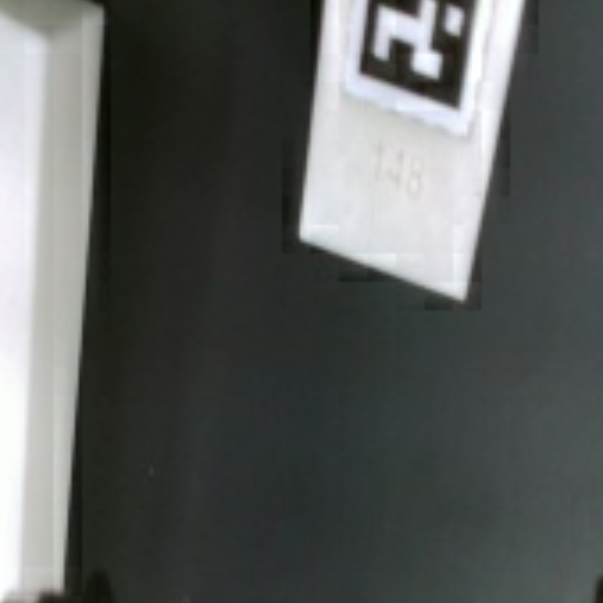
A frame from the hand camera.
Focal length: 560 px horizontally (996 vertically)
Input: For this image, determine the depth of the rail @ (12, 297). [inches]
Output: around 5.0 inches
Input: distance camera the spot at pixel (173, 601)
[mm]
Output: around 181 millimetres
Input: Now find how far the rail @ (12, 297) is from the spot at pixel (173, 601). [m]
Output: around 0.081 metres
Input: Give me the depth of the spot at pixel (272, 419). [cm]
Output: around 16.6 centimetres
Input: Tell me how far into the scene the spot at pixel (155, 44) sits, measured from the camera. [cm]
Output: around 14.5 centimetres
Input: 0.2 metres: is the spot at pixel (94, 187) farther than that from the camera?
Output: no
